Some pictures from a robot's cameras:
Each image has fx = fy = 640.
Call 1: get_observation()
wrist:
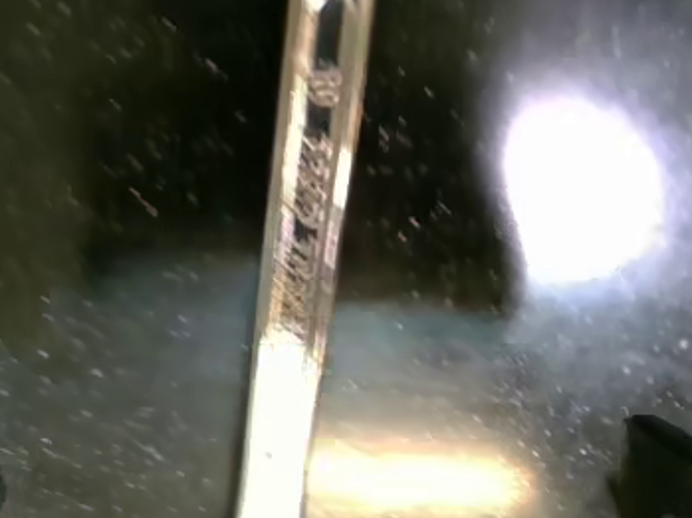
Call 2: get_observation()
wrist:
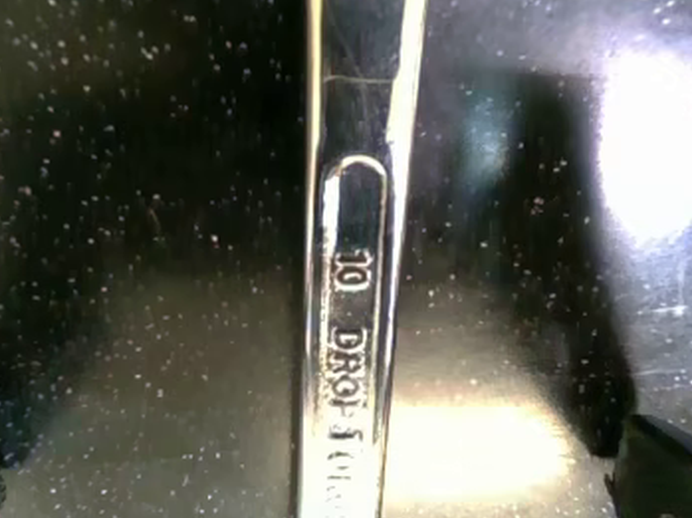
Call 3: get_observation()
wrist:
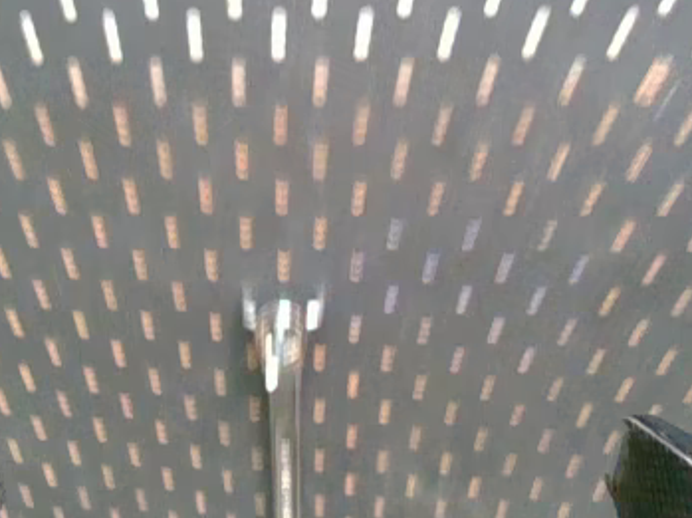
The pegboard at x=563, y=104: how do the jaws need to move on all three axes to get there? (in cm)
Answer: Roughly 8 centimeters to the right, 2 centimeters up and 13 centimeters forward.
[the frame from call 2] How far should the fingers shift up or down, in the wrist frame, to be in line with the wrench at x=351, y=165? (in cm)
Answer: Should be 5 centimeters up.
